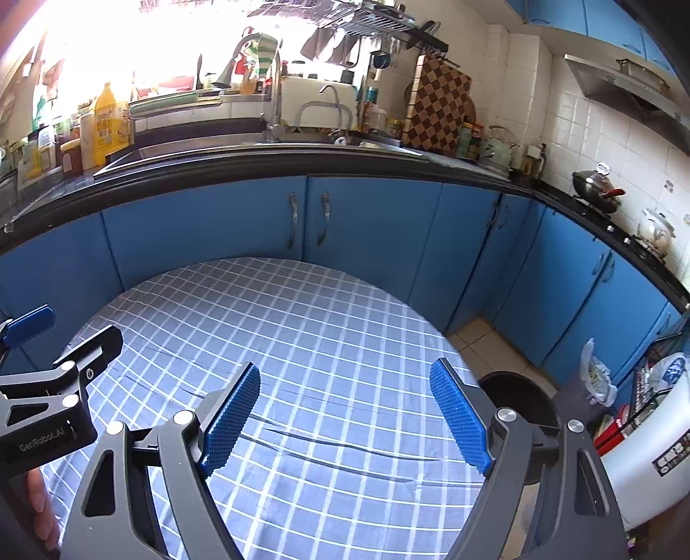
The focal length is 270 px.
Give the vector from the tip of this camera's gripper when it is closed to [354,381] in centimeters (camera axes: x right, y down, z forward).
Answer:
(1.0, 6.4, 16.0)

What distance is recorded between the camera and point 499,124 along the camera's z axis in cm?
116.6

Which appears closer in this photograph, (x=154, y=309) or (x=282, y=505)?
(x=282, y=505)

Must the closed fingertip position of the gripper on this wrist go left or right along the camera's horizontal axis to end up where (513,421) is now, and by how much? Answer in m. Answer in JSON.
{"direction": "right", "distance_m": 0.054}

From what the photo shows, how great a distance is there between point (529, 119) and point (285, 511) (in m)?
1.83

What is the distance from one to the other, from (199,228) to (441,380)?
0.43 meters

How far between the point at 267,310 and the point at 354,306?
0.13 metres

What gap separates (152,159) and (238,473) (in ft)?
1.60

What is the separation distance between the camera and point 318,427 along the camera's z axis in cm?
23.8

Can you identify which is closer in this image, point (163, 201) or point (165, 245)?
point (163, 201)

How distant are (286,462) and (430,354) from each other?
0.23m

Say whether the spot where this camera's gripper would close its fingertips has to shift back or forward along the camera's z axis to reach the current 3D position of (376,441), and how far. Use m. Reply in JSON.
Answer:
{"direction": "forward", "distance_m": 0.103}

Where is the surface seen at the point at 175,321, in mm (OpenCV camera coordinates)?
(-235, 40, 313)

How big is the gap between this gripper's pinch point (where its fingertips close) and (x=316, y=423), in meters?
0.15

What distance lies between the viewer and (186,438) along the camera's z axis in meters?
0.06

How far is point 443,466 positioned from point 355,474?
0.293 feet

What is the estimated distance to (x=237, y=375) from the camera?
9.9cm

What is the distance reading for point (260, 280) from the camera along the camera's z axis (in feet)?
1.35

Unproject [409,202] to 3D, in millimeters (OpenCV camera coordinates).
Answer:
(157, -219, 605)

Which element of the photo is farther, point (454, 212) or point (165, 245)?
point (454, 212)

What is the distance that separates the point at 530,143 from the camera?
1.11 meters

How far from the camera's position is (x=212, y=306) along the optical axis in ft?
1.15

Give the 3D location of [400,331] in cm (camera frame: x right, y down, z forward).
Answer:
(7.8, 5.4, 36.2)

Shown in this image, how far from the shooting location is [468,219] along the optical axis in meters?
0.78

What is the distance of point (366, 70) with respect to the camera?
29.91 inches

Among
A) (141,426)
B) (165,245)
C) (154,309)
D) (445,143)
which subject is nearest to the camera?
(141,426)

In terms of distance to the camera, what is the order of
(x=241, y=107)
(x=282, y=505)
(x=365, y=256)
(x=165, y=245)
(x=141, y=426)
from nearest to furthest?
(x=282, y=505) → (x=141, y=426) → (x=165, y=245) → (x=365, y=256) → (x=241, y=107)
